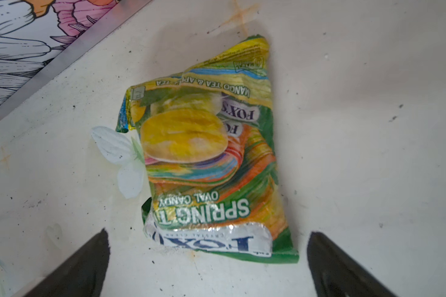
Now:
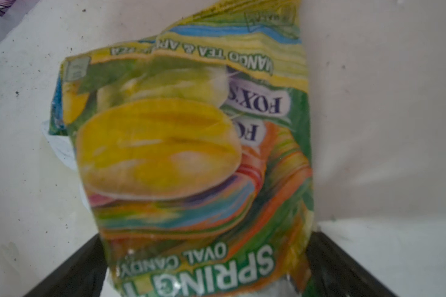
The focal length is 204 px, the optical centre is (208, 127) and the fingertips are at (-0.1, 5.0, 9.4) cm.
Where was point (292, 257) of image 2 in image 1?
[268, 214]
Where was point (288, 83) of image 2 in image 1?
[258, 102]
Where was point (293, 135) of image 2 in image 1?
[261, 132]
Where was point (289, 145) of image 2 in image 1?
[258, 138]
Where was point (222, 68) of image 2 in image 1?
[219, 93]
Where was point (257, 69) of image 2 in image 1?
[240, 94]
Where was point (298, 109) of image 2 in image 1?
[264, 117]
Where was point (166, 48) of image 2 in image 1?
[187, 81]
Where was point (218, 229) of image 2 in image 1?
[214, 183]
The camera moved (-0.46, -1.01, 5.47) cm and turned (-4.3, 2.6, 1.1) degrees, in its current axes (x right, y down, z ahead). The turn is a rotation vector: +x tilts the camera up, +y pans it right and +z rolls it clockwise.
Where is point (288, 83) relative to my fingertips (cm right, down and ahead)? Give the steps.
Same point in image 1: (258, 102)
Lens distortion: small
With the camera's turn undone = (258, 102) rotated by (4.3, -2.6, -1.1) degrees = (248, 86)
Parallax in x = 248 - 288 = -40 px
Pixels from centre = 248 - 208 = 40 px
Depth = (focal length · move right - pixels from centre · move ahead) / parallax = (204 · (-0.46) - 40 · 5.47) / (-40) = (-93.84 - 218.8) / (-40) = -312.64 / (-40) = 7.8 cm
Right of the camera = (x - centre x) · depth / focal length = (288 - 208) · 7.8 / 204 = 3.1 cm
Down from the camera = (y - centre y) · depth / focal length = (83 - 127) · 7.8 / 204 = -1.7 cm
Offset = (right, down, depth) - fingertips = (3.1, -1.7, 7.8) - (-0.1, 5.0, 9.4) = (3.2, -6.7, -1.6) cm
Would closing now pinch that exact spot? no
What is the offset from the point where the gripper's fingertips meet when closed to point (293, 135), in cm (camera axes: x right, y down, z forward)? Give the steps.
Same point in image 1: (261, 132)
Lens distortion: small
With the camera's turn undone = (261, 132) rotated by (4.3, -2.6, -1.1) degrees = (251, 116)
Parallax in x = 251 - 293 = -42 px
Pixels from centre = 251 - 208 = 43 px
Depth = (focal length · move right - pixels from centre · move ahead) / parallax = (204 · (-0.46) - 43 · 5.47) / (-42) = (-93.84 - 235.21) / (-42) = -329.05 / (-42) = 7.8 cm
Right of the camera = (x - centre x) · depth / focal length = (293 - 208) · 7.8 / 204 = 3.2 cm
Down from the camera = (y - centre y) · depth / focal length = (135 - 127) · 7.8 / 204 = 0.3 cm
Offset = (right, down, depth) - fingertips = (3.2, 0.3, 7.8) - (-0.1, 5.0, 9.4) = (3.3, -4.7, -1.6) cm
Would closing now pinch that exact spot? no
